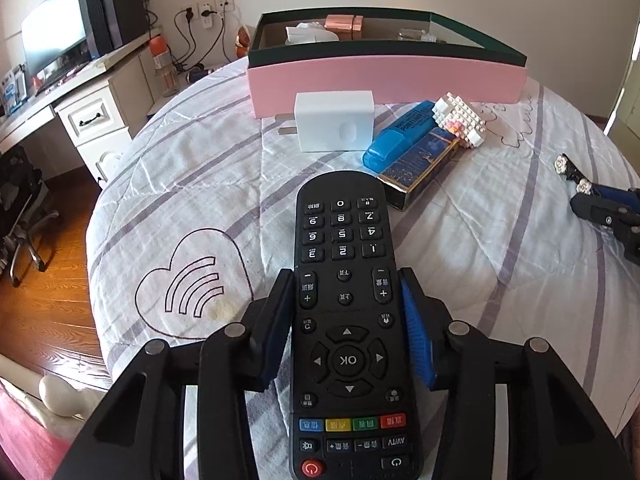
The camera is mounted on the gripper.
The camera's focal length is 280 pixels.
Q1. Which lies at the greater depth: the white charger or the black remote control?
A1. The white charger

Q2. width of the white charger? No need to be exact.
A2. ~5 cm

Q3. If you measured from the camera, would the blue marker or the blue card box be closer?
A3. The blue card box

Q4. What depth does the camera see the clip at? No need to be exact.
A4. ~16 cm

